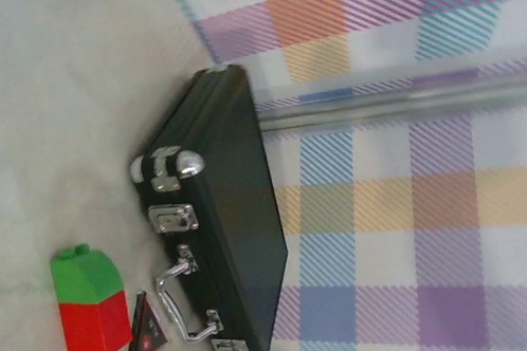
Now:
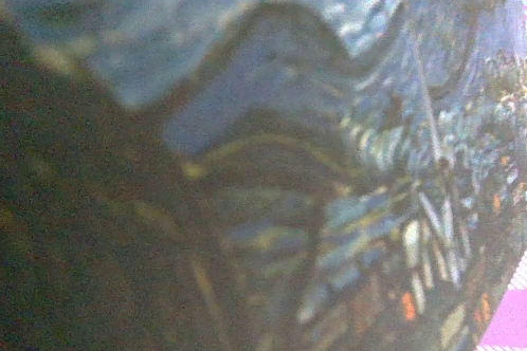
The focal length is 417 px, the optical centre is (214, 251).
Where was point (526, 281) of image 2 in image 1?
[471, 278]
